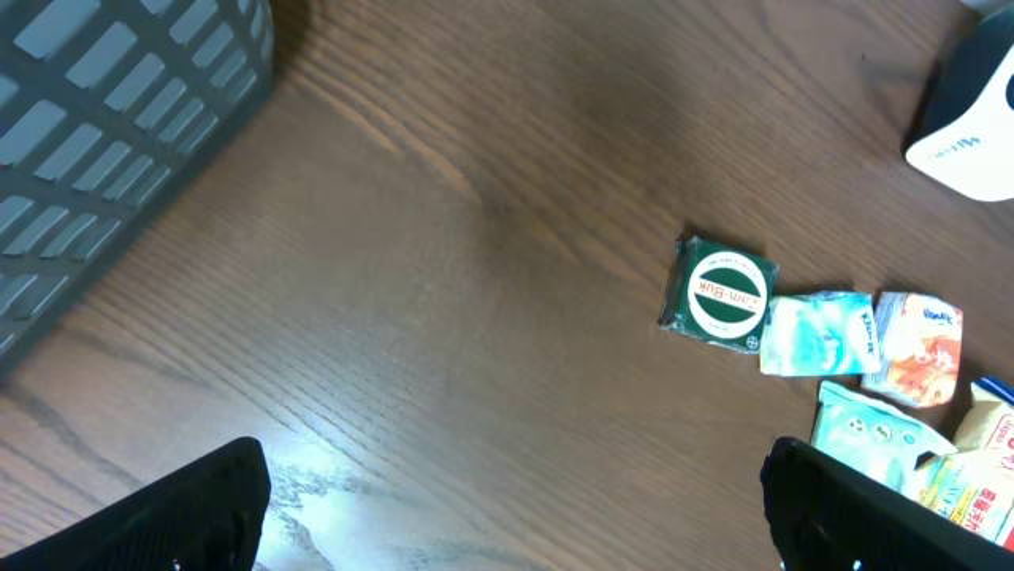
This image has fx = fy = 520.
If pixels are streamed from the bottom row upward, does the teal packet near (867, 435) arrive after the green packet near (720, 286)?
No
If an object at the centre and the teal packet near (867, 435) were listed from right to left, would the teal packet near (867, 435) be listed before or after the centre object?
Before
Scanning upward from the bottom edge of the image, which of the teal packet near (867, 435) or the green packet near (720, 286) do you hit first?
The teal packet
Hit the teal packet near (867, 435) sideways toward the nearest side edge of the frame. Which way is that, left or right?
Right
